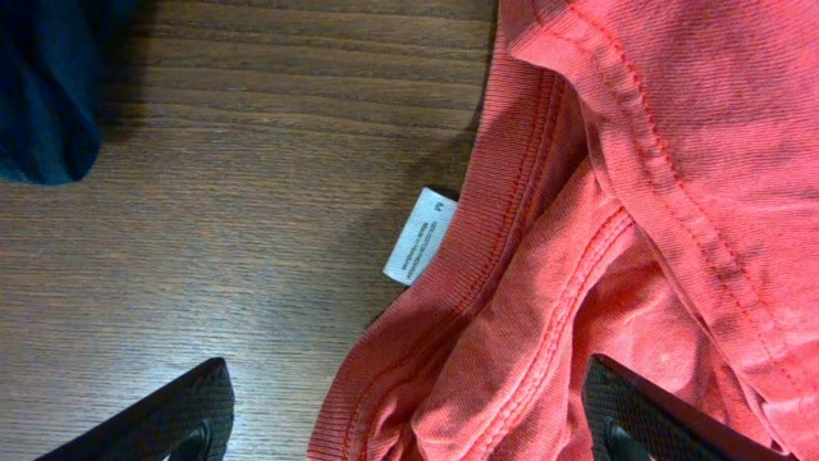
**TCP to the small white tag, side/vertical/depth components? Reply in plain English.**
0.1 cm right, 0.4 cm up and 5.3 cm forward from the fingertips.

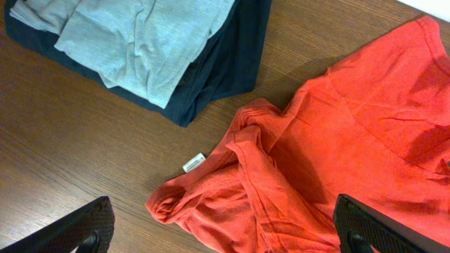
**TCP to the light blue-grey fabric located at 136,39, side/vertical/depth components? Reply in plain English.**
9.3 cm left, 5.0 cm up and 18.2 cm forward from the fingertips.

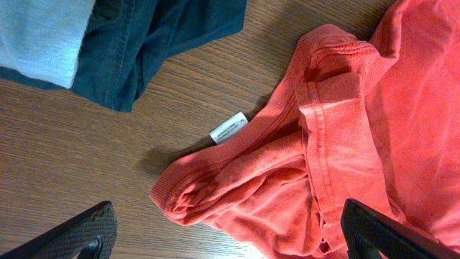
**TCP to the dark blue garment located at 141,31, side/vertical/depth components? Reply in plain English.**
5.3 cm left, 6.4 cm up and 7.9 cm forward from the fingertips.

